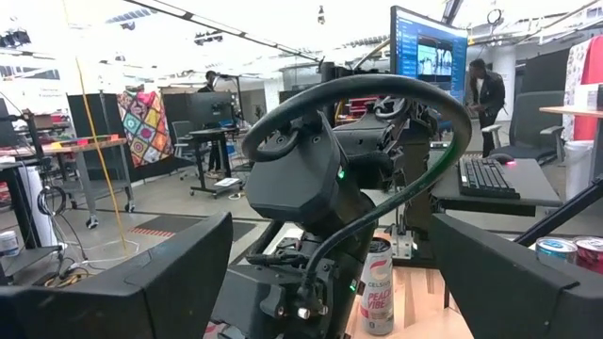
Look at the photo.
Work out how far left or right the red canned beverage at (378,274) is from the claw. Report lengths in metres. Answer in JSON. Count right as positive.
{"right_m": 0.107}
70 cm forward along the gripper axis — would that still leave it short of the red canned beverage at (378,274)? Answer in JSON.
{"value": false}
